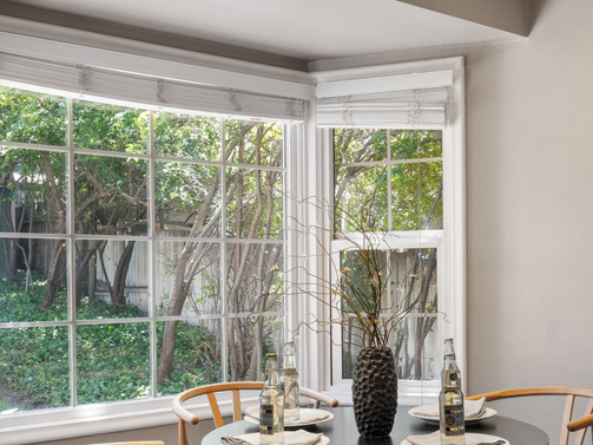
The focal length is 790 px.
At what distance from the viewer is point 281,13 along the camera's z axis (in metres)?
3.13

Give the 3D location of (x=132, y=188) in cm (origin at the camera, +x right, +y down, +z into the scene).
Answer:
(-67, -14, 341)

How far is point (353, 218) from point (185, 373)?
1032 millimetres

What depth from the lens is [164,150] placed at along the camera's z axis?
352 centimetres

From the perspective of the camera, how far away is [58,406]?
316cm

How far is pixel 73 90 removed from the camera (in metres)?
3.21

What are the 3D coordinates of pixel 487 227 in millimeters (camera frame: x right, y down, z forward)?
(824, 20, 3349)

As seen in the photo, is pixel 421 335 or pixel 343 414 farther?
pixel 421 335

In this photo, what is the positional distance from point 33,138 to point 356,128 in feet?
4.51

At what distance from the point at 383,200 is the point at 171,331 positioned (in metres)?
1.12

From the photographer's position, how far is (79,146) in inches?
130

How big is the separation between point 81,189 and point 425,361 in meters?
1.63

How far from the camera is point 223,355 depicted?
11.7 feet

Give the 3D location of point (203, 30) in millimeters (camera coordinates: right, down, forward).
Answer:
(-373, -786, 3378)

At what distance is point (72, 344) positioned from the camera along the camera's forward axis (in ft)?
10.5

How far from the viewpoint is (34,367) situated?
10.2 feet

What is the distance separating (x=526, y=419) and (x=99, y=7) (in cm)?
232

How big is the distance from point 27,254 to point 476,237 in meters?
1.82

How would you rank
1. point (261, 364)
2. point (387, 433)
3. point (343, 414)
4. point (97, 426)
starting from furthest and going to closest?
point (261, 364), point (97, 426), point (343, 414), point (387, 433)

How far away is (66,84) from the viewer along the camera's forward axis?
125 inches

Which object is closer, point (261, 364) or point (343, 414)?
point (343, 414)

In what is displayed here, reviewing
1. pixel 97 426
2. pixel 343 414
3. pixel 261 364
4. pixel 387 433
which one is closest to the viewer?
pixel 387 433

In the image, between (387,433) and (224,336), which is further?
(224,336)
